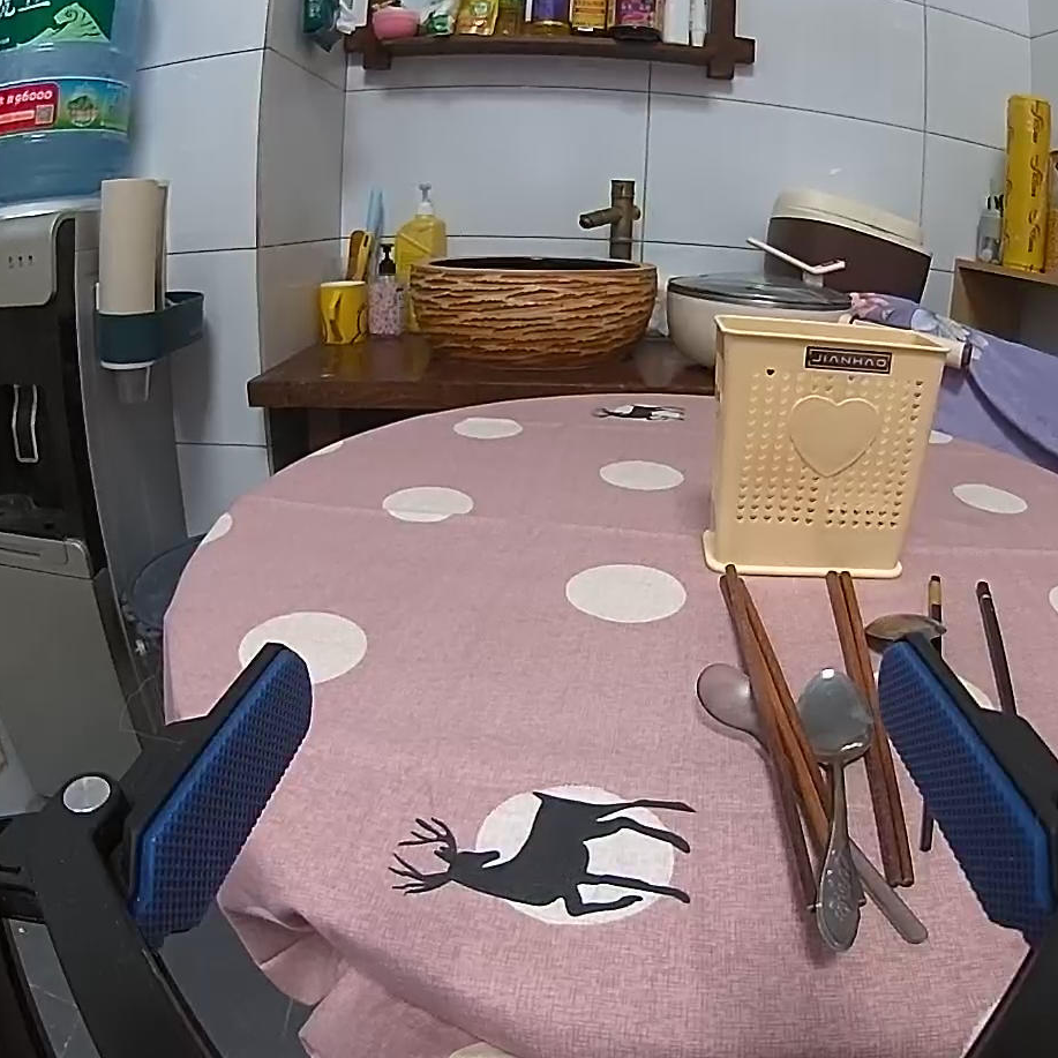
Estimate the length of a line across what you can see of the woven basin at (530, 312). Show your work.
Real span ≈ 34.5 cm
Edges: (413, 306), (649, 315)
Span in pixels = √((649 - 413)² + (315 - 306)²) = 236 px
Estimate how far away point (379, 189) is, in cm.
122.8
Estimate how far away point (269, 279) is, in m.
0.964
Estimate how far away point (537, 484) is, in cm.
57.9
